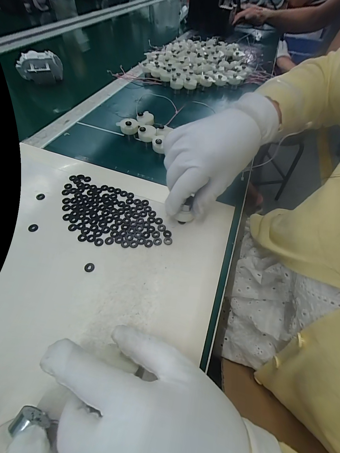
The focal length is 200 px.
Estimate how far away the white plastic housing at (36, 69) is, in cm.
45.8
